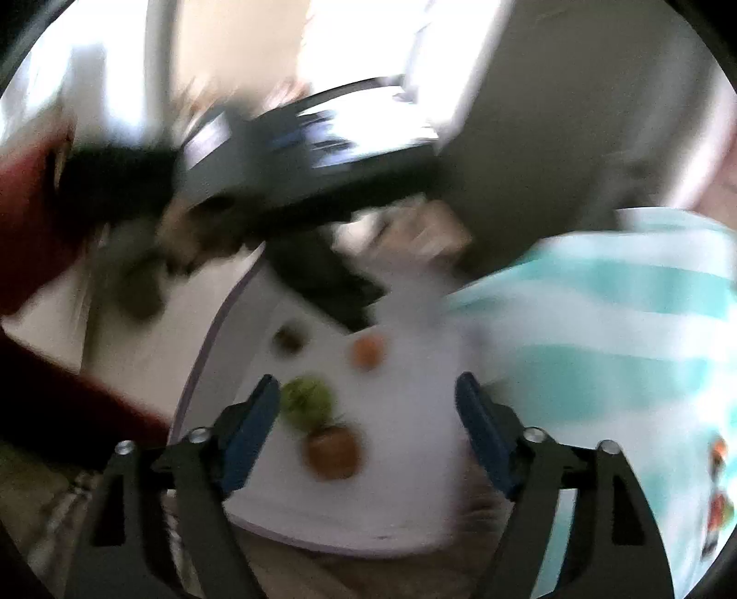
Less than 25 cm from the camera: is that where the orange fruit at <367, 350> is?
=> No.
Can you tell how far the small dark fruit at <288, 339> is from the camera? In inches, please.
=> 14 in.
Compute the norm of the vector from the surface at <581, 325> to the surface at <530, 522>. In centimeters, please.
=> 20 cm.
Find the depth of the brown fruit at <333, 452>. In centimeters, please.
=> 25 cm.
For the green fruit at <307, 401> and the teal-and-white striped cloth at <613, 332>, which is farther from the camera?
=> The green fruit.
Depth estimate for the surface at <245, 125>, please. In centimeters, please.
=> 9 cm.
